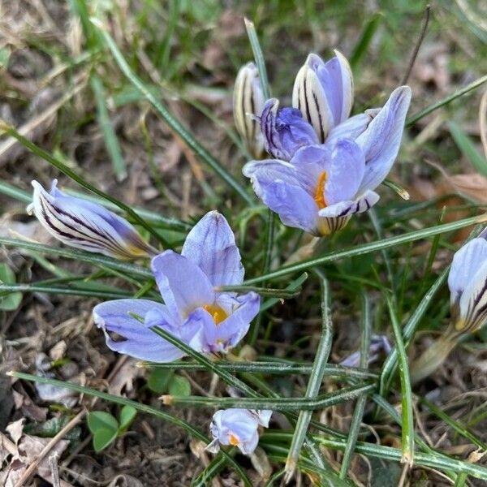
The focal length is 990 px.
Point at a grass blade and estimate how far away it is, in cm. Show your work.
Position in the image: (274, 402)
Endpoints: (164, 403), (373, 389)
Size in the image = √((373 − 164)² + (403 − 389)²) = 209 px
Physical size ≈ 6.2 cm
Distance from the camera = focal length × physical size ÷ size in the image = 990 × 6.2 ÷ 209 = 29.4 cm
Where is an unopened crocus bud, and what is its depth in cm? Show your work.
Position in the image: (87, 225)
Endpoints: (33, 199), (152, 254)
Size in the image = √((152 − 33)² + (254 − 199)²) = 131 px
Physical size ≈ 4.0 cm
Distance from the camera = focal length × physical size ÷ size in the image = 990 × 4.0 ÷ 131 = 30.2 cm
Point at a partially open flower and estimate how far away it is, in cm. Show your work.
Position in the image: (186, 299)
Endpoints: (116, 351), (239, 256)
Size in the image = √((239 − 116)² + (351 − 256)²) = 155 px
Physical size ≈ 4.5 cm
Distance from the camera = focal length × physical size ÷ size in the image = 990 × 4.5 ÷ 155 = 28.7 cm
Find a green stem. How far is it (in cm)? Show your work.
Position in the image: (313, 377)
Endpoints: (287, 480), (326, 279)
Size in the image = √((326 − 287)² + (480 − 279)²) = 205 px
Physical size ≈ 6.1 cm
Distance from the camera = focal length × physical size ÷ size in the image = 990 × 6.1 ÷ 205 = 29.5 cm
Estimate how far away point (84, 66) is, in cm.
44.1
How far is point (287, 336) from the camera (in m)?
0.37
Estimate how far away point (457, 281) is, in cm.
30.3
